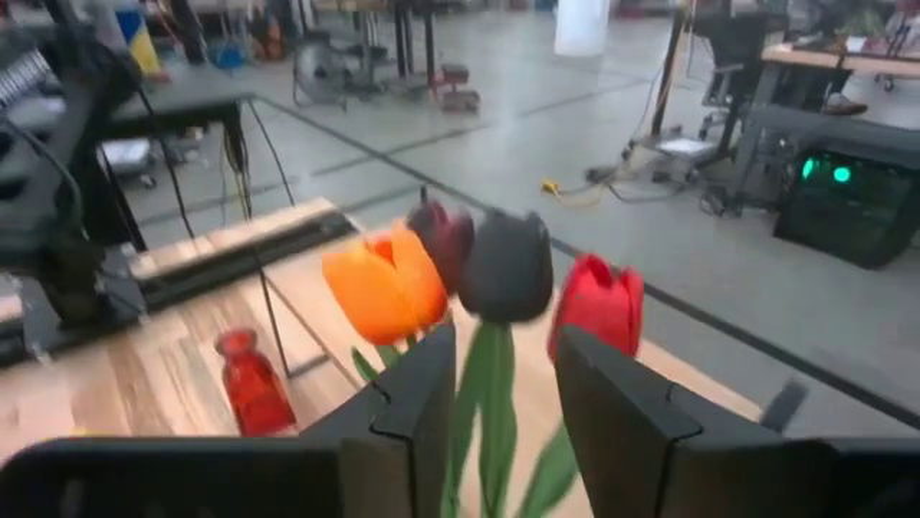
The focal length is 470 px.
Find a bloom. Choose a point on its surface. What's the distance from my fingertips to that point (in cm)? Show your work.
Where the fingertips would meet: pixel (506, 339), depth ≈ 10.9 cm
Bloom: pixel (598, 308), depth ≈ 16.8 cm
Ahead = object depth − fingertip depth = 16.8 − 10.9 = 5.9 cm
Right of the fingertips ≈ 3.9 cm
Down from the fingertips ≈ -0.1 cm
Total distance = √(ahead² + right² + down²) = √(5.9² + 3.9² + (-0.1)²) = 7.1 cm
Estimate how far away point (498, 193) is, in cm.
284.2
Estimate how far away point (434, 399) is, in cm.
7.3
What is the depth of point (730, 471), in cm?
4.7
